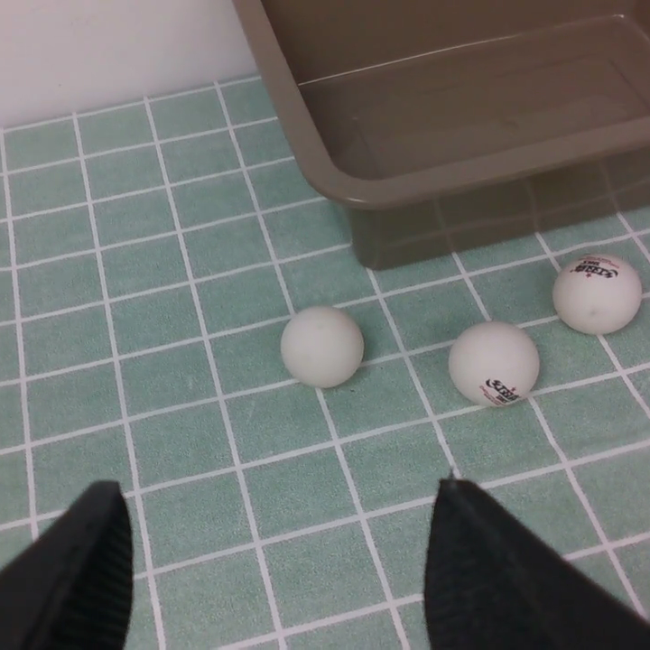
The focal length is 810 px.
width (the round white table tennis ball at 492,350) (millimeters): 40
